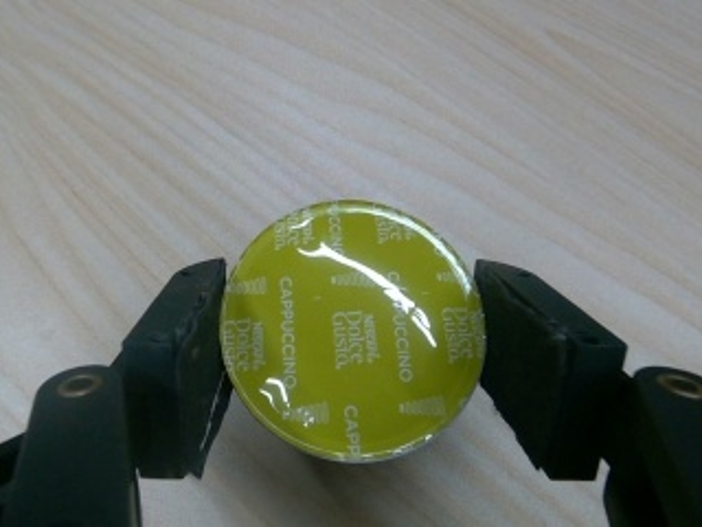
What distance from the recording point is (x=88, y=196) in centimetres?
13.8

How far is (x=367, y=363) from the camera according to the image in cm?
7.8

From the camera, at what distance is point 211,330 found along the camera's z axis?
80 millimetres

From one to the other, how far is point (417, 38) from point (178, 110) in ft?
0.29

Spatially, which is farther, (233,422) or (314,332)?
(233,422)

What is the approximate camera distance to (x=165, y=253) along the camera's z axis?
0.440 feet

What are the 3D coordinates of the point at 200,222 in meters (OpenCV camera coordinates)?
(-0.045, -0.012, 0.138)

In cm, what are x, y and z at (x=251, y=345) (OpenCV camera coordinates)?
(-1.7, 1.4, 7.8)

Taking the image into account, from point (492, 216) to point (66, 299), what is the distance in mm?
126

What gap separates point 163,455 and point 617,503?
6.4cm

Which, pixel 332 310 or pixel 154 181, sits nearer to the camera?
pixel 332 310

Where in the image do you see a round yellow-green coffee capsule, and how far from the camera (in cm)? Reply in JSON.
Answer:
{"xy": [349, 330], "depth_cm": 7.9}

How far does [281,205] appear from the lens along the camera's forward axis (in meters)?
0.14

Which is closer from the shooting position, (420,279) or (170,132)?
(420,279)

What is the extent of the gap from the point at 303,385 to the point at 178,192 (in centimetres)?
9.0

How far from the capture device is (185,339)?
2.64 inches

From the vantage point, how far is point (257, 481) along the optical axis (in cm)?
11.5

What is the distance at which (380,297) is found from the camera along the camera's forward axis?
8.2 centimetres
